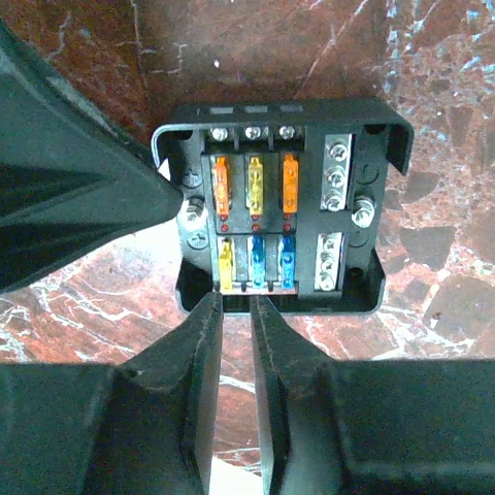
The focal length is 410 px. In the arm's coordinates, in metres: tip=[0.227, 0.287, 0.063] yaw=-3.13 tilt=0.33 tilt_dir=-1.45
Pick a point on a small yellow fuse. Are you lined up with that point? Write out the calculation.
Small yellow fuse: pixel (226, 257)
Where the gripper would land: (227, 266)
Error right in the image ≈ -0.001 m
Error up in the image ≈ 0.004 m
Image right, in the arm's axes = (cos(yaw), sin(yaw)) = (cos(-3.13), sin(-3.13)) = (-1.000, -0.012)
Image up, in the arm's axes = (-sin(yaw), cos(yaw)) = (0.012, -1.000)
Move = error right × image right + error up × image up = -0.001 × (-1.000, -0.012) + 0.004 × (0.012, -1.000) = (0.001, -0.004) m
Goal = tip + move = (0.227, 0.287) + (0.001, -0.004) = (0.228, 0.283) m
Distance to move = √(0.001² + (-0.004)²) = 0.004 m
Lined up (within 0.02 m)? 0.004 < 0.02, so yes
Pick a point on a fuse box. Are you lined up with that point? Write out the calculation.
Fuse box: pixel (281, 180)
Where the gripper would land: (227, 266)
Error right in the image ≈ 0.020 m
Error up in the image ≈ 0.037 m
Image right, in the arm's axes = (cos(yaw), sin(yaw)) = (cos(-3.13), sin(-3.13)) = (-1.000, -0.012)
Image up, in the arm's axes = (-sin(yaw), cos(yaw)) = (0.012, -1.000)
Move = error right × image right + error up × image up = 0.020 × (-1.000, -0.012) + 0.037 × (0.012, -1.000) = (-0.020, -0.037) m
Goal = tip + move = (0.227, 0.287) + (-0.020, -0.037) = (0.207, 0.250) m
Distance to move = √((-0.020)² + (-0.037)²) = 0.042 m
Lined up (within 0.02 m)? 0.042 ≥ 0.02, so no
